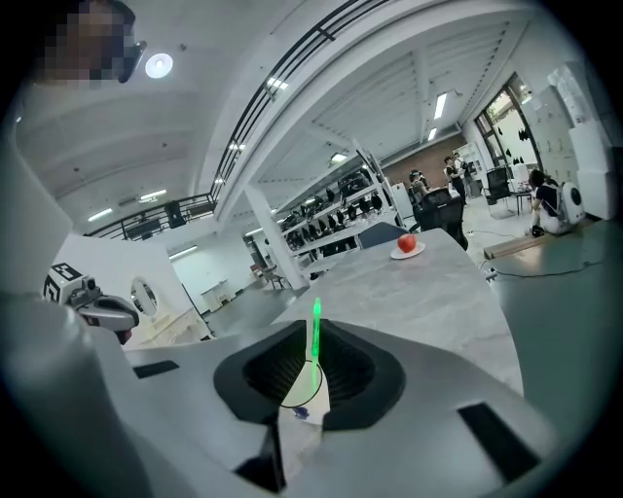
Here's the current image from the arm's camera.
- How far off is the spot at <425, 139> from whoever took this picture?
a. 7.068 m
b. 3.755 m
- b
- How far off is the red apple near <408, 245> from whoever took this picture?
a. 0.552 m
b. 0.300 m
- a
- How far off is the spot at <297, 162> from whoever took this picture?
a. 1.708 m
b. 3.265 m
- b
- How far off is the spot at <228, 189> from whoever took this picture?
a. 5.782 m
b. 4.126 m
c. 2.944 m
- c
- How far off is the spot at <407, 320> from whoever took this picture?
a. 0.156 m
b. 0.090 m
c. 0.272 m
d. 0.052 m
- c
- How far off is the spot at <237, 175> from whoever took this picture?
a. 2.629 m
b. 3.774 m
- a
